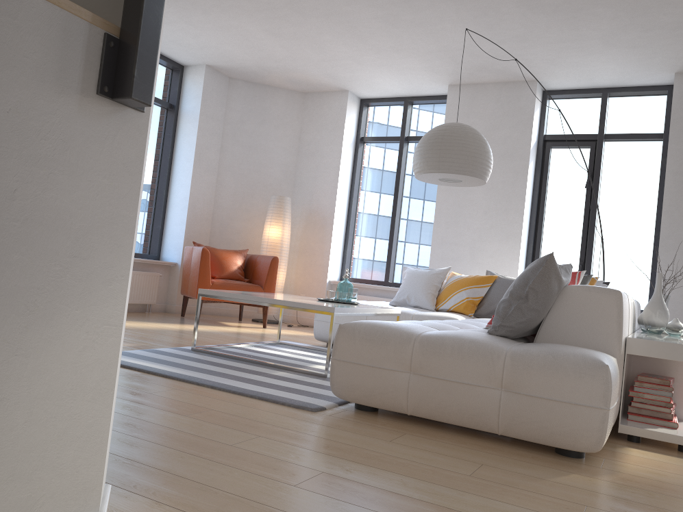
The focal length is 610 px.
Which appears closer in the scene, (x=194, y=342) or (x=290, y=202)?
(x=194, y=342)

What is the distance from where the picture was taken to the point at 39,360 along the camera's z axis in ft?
3.53

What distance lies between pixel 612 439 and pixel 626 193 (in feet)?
13.9

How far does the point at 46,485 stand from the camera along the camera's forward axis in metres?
1.11

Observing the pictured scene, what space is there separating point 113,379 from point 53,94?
1.84ft

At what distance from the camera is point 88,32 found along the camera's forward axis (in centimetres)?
111

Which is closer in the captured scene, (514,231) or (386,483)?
(386,483)

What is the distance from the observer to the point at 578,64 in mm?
6002

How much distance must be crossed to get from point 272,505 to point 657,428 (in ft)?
7.05

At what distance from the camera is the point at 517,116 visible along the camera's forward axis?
21.8ft

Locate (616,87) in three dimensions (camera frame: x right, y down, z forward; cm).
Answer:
(294, -180, 652)

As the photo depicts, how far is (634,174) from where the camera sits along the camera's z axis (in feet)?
21.3

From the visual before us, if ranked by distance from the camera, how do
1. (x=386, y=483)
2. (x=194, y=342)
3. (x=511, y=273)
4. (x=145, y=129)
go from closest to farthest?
(x=145, y=129) < (x=386, y=483) < (x=194, y=342) < (x=511, y=273)

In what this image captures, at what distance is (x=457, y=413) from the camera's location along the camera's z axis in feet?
8.68

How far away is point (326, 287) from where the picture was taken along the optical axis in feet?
24.8

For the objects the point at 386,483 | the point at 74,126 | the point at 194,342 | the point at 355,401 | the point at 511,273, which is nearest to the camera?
the point at 74,126

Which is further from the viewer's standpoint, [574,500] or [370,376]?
[370,376]

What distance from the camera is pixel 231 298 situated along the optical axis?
411cm

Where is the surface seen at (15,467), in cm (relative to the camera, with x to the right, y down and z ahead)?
(-57, 37, 105)

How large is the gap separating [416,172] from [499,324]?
6.32 feet

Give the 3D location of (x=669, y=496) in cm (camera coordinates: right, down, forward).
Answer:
(114, 83, 212)

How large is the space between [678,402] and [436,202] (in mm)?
4035

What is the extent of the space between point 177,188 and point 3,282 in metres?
6.50
